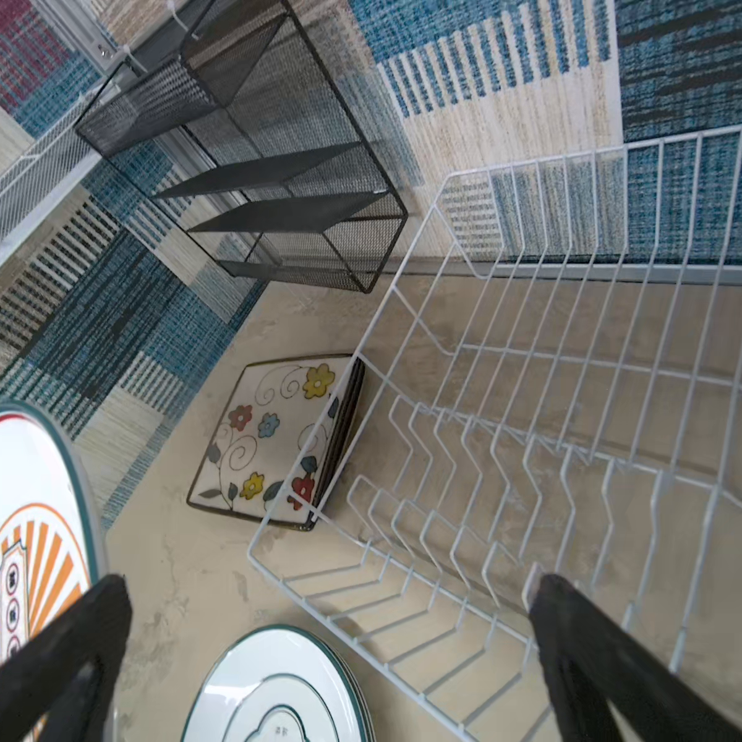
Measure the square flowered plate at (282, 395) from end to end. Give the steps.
Actual size ~ 21.3 cm
Edge pixels: (247, 518), (311, 357)
Size in the image = sqrt((311 - 247)**2 + (518 - 357)**2) = 173 px
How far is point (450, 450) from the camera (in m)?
0.45
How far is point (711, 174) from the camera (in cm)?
36.1
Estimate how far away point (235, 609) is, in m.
0.49
